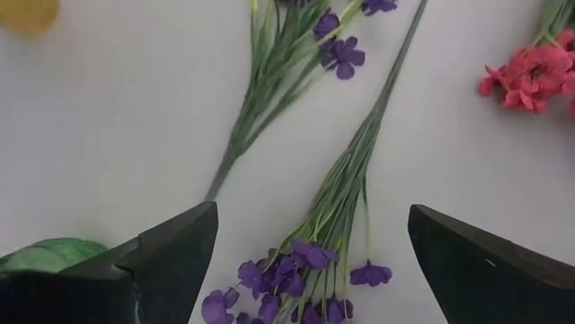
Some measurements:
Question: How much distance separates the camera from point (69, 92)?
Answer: approx. 293 mm

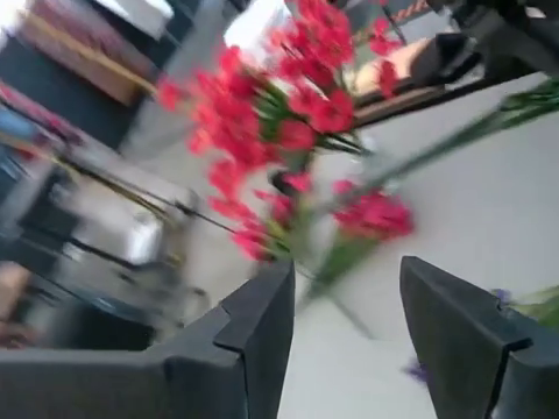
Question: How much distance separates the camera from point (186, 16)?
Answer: approx. 5113 mm

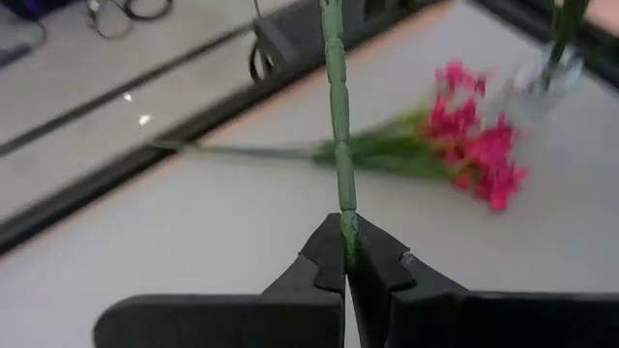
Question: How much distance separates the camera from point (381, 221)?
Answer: approx. 273 mm

